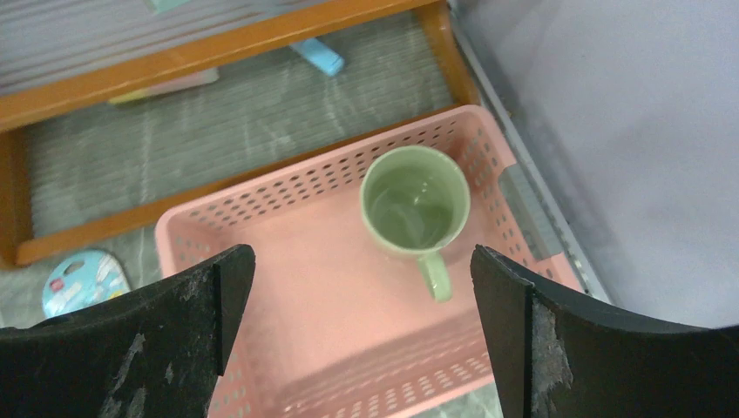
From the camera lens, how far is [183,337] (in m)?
0.095

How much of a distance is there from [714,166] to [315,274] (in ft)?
1.048

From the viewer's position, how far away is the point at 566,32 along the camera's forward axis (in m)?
0.321

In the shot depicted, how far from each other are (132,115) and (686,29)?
501mm

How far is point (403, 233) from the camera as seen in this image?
376 mm

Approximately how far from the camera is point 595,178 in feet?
1.173

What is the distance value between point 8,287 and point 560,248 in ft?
1.708

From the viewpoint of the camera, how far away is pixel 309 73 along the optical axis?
0.433 metres

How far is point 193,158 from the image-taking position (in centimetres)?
40.8

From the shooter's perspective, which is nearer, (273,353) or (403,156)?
(403,156)

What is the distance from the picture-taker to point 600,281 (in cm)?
40.3

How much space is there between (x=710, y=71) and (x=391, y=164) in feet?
0.707

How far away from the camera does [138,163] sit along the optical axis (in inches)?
16.04

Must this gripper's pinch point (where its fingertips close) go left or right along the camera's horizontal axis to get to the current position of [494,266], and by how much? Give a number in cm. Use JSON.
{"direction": "right", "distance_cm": 4.3}

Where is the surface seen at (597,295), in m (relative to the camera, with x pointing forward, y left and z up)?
(0.379, -0.224, -0.089)

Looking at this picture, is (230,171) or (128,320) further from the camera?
(230,171)

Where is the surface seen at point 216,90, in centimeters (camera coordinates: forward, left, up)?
(43.0, 18.2, 13.4)

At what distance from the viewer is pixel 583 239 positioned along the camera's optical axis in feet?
1.354

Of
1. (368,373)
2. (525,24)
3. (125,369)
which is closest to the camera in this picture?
(125,369)

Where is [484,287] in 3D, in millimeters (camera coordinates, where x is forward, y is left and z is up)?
(129, -37, -28)

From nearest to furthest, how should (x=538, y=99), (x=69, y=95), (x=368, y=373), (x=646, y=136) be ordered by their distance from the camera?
(x=69, y=95)
(x=646, y=136)
(x=368, y=373)
(x=538, y=99)

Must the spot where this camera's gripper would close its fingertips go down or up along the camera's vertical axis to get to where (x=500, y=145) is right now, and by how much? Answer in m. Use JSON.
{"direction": "up", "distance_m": 0.070}

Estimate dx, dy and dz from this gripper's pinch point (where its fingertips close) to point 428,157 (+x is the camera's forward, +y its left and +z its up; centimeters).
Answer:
(16.6, -4.9, 6.0)

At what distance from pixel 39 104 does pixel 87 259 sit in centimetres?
18.9

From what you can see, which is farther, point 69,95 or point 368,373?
point 368,373

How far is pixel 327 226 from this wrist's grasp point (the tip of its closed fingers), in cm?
23.8

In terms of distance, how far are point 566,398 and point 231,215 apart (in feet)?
1.065
